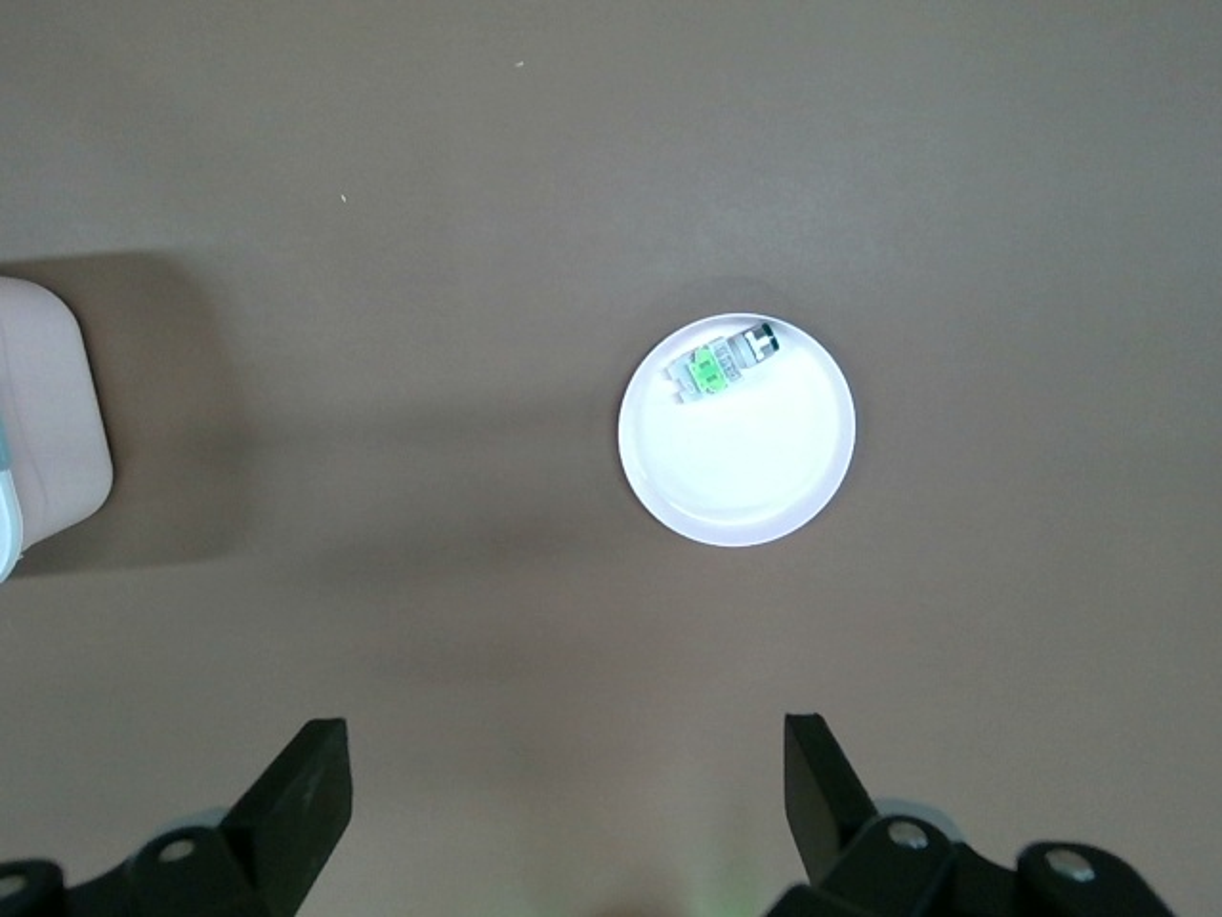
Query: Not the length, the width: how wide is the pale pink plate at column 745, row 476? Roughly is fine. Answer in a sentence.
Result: The real width of the pale pink plate at column 745, row 476 is roughly 19 cm.
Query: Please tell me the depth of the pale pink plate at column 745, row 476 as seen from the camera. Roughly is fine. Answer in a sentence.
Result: The z-distance from the camera to the pale pink plate at column 745, row 476 is 60 cm.
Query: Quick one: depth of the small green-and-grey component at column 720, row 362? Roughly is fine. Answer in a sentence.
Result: The camera is separated from the small green-and-grey component at column 720, row 362 by 55 cm.
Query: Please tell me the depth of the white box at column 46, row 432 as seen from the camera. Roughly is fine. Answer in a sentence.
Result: The white box at column 46, row 432 appears at a camera distance of 52 cm.
